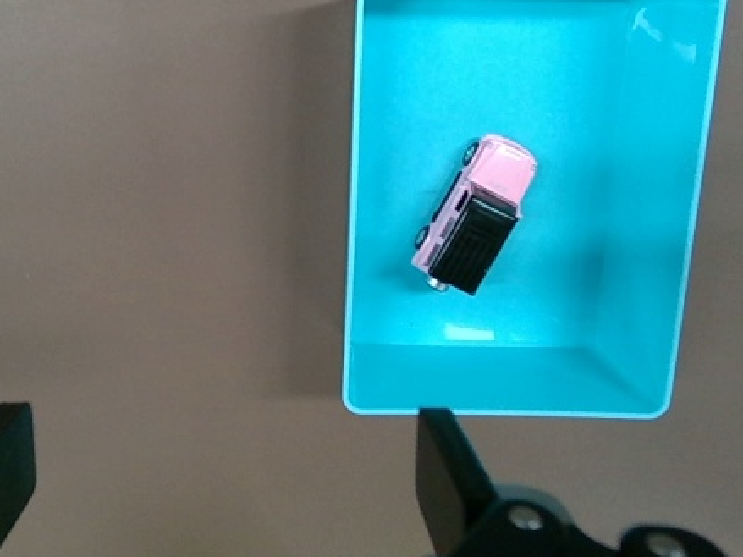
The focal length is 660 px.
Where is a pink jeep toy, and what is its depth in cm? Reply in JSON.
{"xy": [476, 215], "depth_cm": 48.9}
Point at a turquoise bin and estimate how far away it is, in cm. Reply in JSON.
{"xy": [577, 61], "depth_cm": 51.4}
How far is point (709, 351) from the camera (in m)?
0.556
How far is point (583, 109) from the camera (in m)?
0.519
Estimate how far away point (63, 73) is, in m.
0.531
